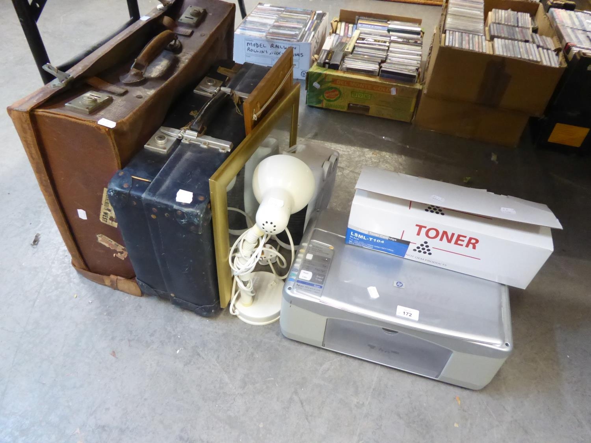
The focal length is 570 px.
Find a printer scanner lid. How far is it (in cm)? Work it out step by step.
Location: (407, 289)
Endpoints: (306, 253), (506, 324)
Span in the image = √((506 - 306)² + (324 - 253)²) = 212 px
True span ≈ 39.6 cm
Depth = focal length × true span / span in the image = 570 × 39.6 / 212 = 106.5 cm
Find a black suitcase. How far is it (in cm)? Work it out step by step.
Location: (183, 191)
Endpoints: (154, 293), (220, 63)
Span in the image = √((220 - 154)² + (293 - 63)²) = 239 px
True span ≈ 43.9 cm
Depth = focal length × true span / span in the image = 570 × 43.9 / 239 = 104.7 cm
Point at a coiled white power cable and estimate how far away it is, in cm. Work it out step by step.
Location: (249, 262)
Endpoints: (229, 310), (285, 228)
Span in the image = √((285 - 229)² + (310 - 228)²) = 99 px
True span ≈ 19.2 cm
Depth = focal length × true span / span in the image = 570 × 19.2 / 99 = 110.5 cm
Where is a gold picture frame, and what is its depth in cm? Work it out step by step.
Location: (232, 171)
Endpoints: (220, 304), (296, 82)
Span in the image = √((296 - 220)² + (304 - 82)²) = 235 px
True span ≈ 43.8 cm
Depth = focal length × true span / span in the image = 570 × 43.8 / 235 = 106.2 cm
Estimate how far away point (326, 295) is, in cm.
103.8
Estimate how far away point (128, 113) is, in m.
0.979
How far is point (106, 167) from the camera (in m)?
1.008
